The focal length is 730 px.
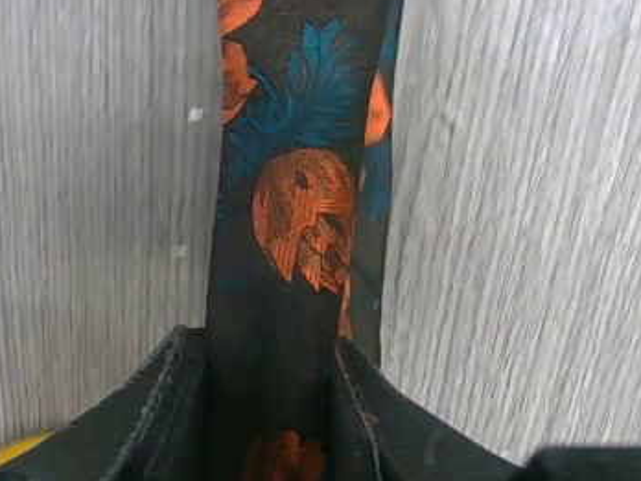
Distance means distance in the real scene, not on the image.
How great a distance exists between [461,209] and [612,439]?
77mm

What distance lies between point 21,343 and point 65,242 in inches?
1.35

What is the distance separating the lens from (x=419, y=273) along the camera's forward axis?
177 millimetres

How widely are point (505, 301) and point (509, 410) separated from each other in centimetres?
3.2

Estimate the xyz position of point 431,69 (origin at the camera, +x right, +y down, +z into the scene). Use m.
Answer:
(0.024, -0.037, 0.159)

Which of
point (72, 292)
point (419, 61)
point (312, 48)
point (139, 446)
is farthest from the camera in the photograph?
point (72, 292)

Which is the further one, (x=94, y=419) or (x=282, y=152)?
(x=282, y=152)

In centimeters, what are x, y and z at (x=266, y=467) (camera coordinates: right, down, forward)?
(-1.0, 4.1, 13.1)

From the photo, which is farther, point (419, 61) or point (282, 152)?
point (419, 61)

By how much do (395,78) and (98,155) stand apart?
0.072m

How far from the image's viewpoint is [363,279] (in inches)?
5.90

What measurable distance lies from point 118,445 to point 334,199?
0.196 ft

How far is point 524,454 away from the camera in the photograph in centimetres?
19.6

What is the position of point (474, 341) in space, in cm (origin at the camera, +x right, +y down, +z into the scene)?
(3.8, 2.5, 18.4)

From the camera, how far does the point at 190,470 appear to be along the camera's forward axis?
0.359ft

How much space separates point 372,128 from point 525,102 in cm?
4.7

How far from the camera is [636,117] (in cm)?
16.1

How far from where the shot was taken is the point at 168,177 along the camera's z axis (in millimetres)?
171

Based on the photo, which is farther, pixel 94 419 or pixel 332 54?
pixel 332 54

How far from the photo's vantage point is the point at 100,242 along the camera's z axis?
0.178 meters

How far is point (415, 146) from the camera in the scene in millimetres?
166

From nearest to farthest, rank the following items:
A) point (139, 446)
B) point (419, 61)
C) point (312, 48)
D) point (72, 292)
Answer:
point (139, 446) → point (312, 48) → point (419, 61) → point (72, 292)

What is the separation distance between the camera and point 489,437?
0.194m
